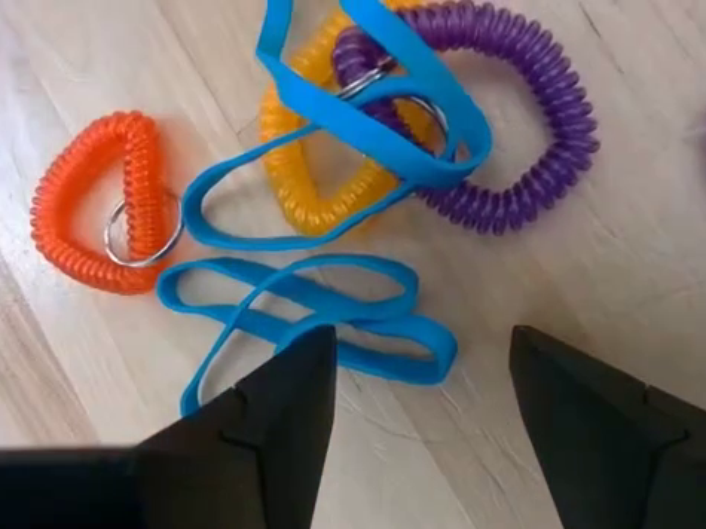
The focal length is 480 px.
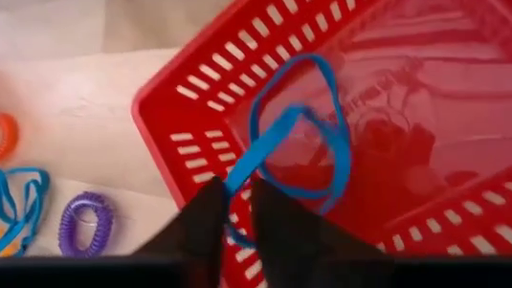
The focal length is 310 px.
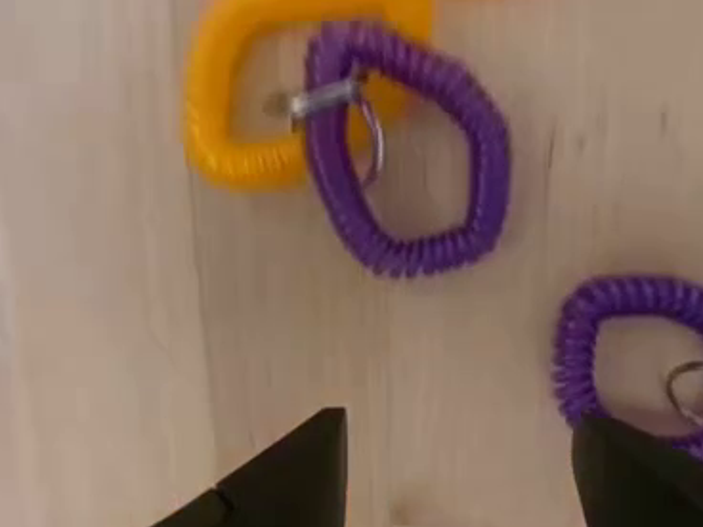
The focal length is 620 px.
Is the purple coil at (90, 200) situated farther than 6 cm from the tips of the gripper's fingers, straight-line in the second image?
yes
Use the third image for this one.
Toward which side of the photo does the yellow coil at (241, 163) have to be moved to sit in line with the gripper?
right
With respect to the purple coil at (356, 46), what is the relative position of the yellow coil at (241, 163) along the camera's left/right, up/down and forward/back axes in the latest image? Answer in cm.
2.6 cm to the left / 1.7 cm down / 1.8 cm forward
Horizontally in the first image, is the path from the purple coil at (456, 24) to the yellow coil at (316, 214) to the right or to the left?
left
